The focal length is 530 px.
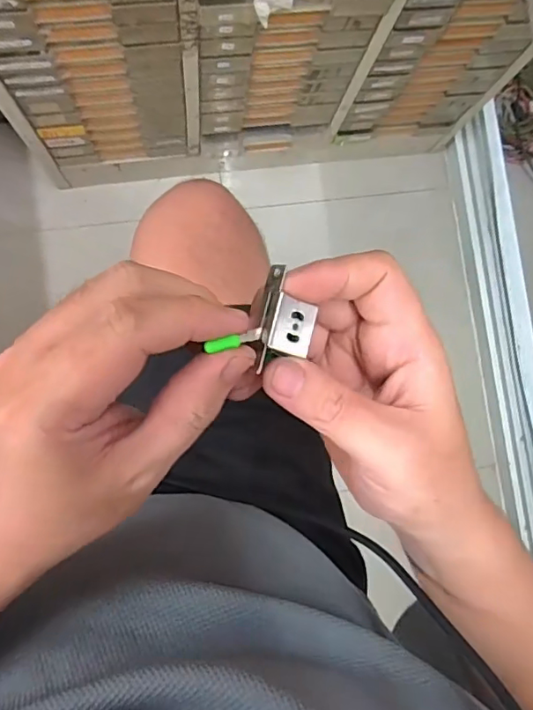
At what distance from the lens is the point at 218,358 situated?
0.212 meters

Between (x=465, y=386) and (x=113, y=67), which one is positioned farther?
(x=465, y=386)

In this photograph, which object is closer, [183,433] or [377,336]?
[183,433]

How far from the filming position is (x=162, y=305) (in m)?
0.191

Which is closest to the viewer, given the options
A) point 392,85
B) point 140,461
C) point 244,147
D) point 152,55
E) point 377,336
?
point 140,461

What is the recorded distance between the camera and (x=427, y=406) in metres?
0.240

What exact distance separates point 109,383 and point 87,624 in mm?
180

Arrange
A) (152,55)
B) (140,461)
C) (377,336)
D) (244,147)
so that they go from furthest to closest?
(244,147), (152,55), (377,336), (140,461)

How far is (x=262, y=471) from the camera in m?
0.463

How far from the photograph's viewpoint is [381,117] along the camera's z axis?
93.7cm

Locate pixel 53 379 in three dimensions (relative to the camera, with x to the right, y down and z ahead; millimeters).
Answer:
(-73, 8, 183)

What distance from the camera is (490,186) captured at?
1078 mm

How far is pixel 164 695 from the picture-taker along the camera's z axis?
0.250 m

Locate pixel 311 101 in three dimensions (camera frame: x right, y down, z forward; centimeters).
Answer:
(7.2, -40.5, 84.5)

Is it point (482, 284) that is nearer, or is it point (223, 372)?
point (223, 372)

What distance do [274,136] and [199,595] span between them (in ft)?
2.725

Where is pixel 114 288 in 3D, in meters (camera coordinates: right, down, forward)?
(-0.057, -0.025, 0.200)

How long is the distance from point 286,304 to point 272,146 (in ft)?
2.698

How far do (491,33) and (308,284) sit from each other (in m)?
0.717

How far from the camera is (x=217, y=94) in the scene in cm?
79.6

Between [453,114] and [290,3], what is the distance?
1.597ft

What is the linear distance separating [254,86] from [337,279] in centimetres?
68.6

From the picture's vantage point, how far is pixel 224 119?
868mm
